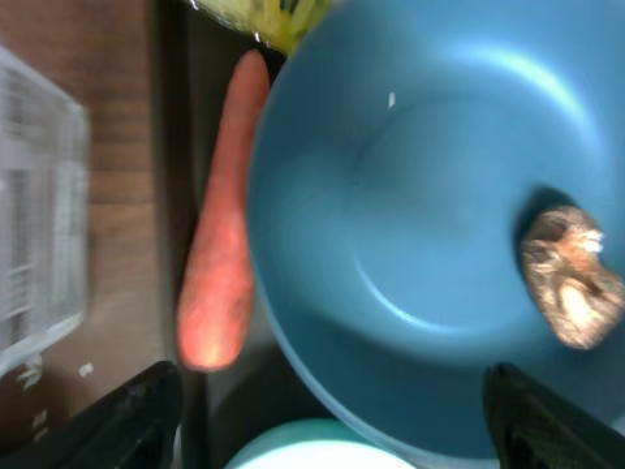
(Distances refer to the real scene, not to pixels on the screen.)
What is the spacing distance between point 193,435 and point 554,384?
168 mm

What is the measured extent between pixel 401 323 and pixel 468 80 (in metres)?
0.123

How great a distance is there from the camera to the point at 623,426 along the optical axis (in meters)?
0.162

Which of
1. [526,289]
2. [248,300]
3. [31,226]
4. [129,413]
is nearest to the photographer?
[129,413]

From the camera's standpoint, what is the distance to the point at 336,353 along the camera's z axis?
0.174 m

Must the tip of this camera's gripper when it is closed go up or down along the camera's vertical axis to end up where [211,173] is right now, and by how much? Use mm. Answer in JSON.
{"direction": "up", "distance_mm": 59}

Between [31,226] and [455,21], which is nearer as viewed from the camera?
[31,226]

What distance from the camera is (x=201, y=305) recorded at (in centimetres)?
17.1

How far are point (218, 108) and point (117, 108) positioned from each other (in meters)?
0.045

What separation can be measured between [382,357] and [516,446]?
112 mm

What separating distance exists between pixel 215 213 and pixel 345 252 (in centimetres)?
6.2

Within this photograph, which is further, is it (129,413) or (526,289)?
(526,289)

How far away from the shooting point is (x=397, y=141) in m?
0.202

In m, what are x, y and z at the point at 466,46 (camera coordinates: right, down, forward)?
(0.072, -0.087, 0.191)

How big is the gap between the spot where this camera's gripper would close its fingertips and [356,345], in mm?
95

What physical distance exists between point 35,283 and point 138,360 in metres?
0.067

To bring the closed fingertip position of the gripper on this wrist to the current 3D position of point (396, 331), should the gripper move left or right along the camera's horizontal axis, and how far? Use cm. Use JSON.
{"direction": "right", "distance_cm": 3.6}

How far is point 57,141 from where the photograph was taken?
16.5 cm

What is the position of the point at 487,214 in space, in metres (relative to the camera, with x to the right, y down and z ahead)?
(0.087, -0.010, 0.206)

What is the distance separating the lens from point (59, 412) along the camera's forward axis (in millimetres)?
197

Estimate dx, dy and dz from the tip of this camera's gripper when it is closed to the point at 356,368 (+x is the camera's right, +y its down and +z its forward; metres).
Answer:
(0.014, 0.022, 0.080)

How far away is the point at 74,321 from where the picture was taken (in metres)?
0.184

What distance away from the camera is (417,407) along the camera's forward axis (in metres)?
0.174

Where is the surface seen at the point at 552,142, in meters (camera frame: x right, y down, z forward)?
(0.121, -0.046, 0.206)

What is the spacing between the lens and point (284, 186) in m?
0.170

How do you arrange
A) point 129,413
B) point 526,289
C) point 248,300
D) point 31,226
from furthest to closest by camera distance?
point 526,289
point 248,300
point 31,226
point 129,413

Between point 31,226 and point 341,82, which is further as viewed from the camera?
point 341,82
